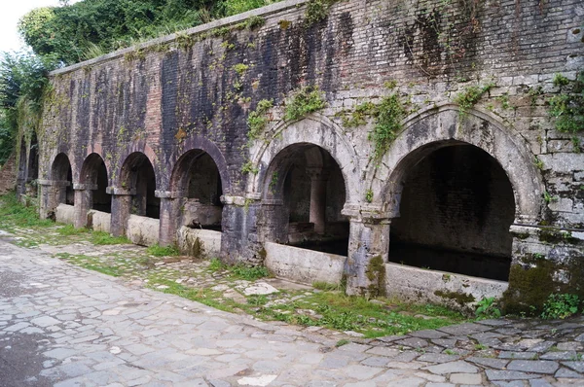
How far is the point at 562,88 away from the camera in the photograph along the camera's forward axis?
18.3 feet

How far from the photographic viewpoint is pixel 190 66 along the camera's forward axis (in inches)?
418

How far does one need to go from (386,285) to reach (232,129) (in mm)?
4572

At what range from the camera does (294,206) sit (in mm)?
15297

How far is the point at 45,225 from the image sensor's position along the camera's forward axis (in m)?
15.2

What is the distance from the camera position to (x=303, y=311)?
6.55 metres

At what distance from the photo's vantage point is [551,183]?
221 inches

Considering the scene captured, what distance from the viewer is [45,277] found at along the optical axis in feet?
26.9

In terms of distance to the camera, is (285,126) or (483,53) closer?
(483,53)

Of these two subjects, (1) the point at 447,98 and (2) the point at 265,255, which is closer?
(1) the point at 447,98

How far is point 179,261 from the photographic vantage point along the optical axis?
1021 cm

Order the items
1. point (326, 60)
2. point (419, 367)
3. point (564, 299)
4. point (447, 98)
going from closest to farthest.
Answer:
point (419, 367) → point (564, 299) → point (447, 98) → point (326, 60)

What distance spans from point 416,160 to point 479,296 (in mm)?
2219

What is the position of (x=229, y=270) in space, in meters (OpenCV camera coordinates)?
(-1.26, 1.55, 9.24)

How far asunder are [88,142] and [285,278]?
8.66 metres

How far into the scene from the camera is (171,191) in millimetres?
11125

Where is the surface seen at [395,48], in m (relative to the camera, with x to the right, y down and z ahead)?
(1.59, -2.23, 7.09)

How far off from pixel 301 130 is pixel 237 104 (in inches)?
75.3

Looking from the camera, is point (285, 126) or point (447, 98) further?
point (285, 126)

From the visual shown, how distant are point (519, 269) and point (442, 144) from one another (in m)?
2.06

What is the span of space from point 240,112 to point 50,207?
33.3 feet

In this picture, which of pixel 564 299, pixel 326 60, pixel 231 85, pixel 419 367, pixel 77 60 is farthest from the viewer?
pixel 77 60

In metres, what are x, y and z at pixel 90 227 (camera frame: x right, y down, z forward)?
(-6.23, 1.04, 14.26)
